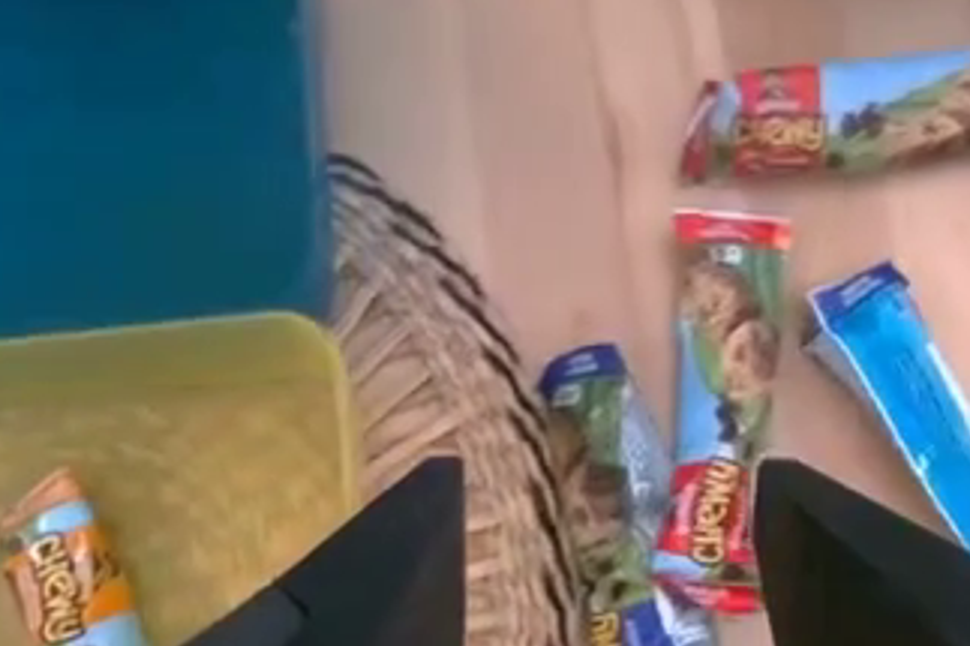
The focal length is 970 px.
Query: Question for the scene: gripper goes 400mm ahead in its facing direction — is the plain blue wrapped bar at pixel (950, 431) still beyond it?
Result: Nope.
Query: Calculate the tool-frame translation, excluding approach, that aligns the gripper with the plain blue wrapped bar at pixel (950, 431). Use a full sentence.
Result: Aligning the claw with the plain blue wrapped bar at pixel (950, 431) in the tool frame takes 131mm to the right and 75mm down.
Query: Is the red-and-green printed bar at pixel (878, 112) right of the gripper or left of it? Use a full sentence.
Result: With the gripper as reference, the red-and-green printed bar at pixel (878, 112) sits to the right.
